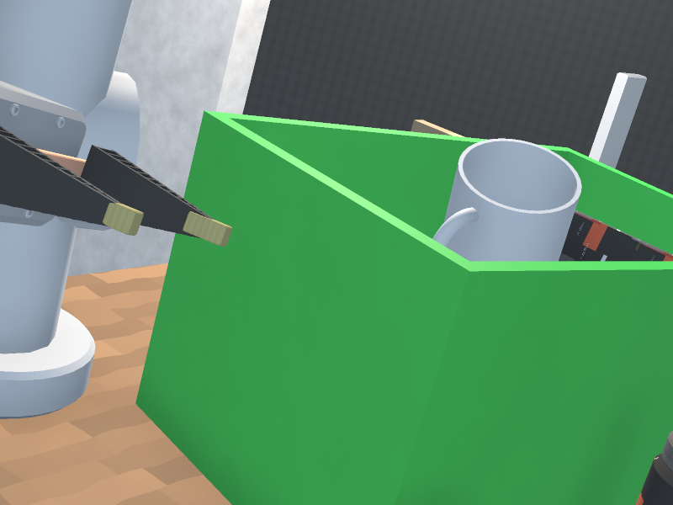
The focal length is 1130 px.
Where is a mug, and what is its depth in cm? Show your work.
Pixel: (513, 186)
Endpoints: (453, 186), (569, 224)
Size in the image = √((569 - 453)² + (224 - 186)²) = 122 px
Physical size ≈ 8.1 cm
Distance from the camera = focal length × physical size / size in the image = 1130 × 8.1 / 122 = 75.0 cm
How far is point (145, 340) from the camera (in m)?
0.917
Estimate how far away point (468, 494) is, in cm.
64.2
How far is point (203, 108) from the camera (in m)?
2.439
